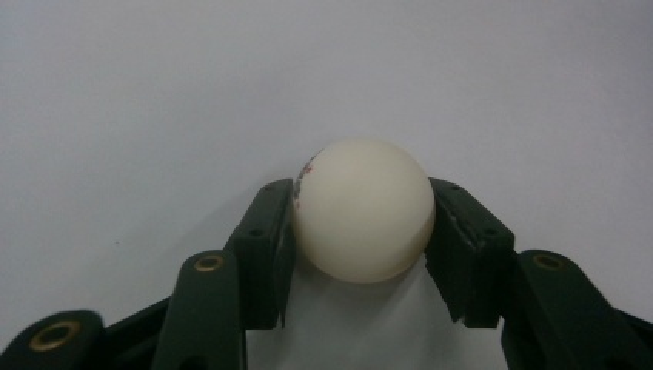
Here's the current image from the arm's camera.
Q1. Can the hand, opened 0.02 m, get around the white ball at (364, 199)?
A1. Nope

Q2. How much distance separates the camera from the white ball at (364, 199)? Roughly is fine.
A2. That's 0.07 m.

